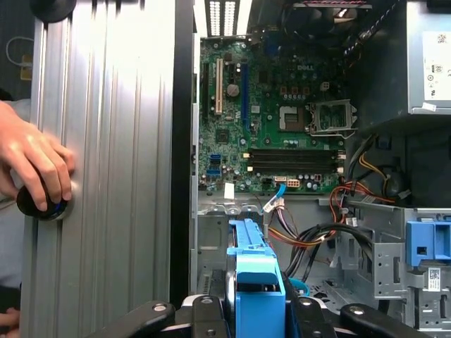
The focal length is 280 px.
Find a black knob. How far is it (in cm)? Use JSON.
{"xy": [49, 10], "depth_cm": 45.3}
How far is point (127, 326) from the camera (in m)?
0.094
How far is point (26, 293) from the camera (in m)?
0.442
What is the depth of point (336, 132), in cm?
43.4
